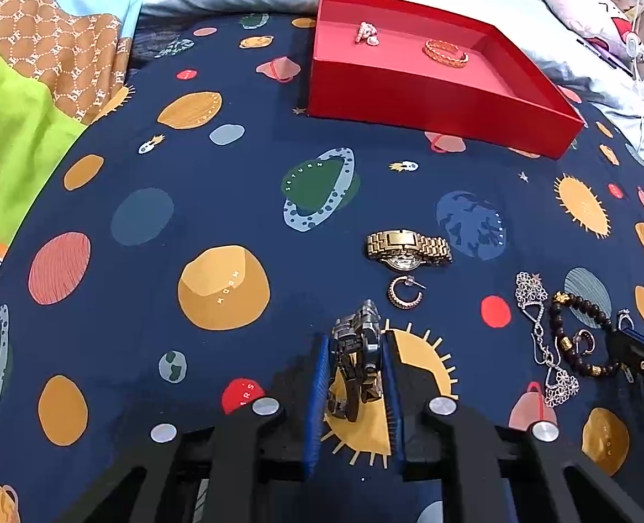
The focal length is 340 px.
**Question:** Which lies at a shorter distance from the camera: the silver watch @ x=356, y=359 or the red tray @ x=442, y=107?
A) the red tray
B) the silver watch
**Answer:** B) the silver watch

**Question:** Give the depth of the gold watch @ x=408, y=248 relative to the camera.
A) 33 cm
B) 17 cm
**Answer:** B) 17 cm

**Question:** Please tell me the depth of the surface at x=611, y=444 as seen from the camera.
A) 1 cm
B) 6 cm
C) 13 cm
D) 3 cm
**Answer:** C) 13 cm

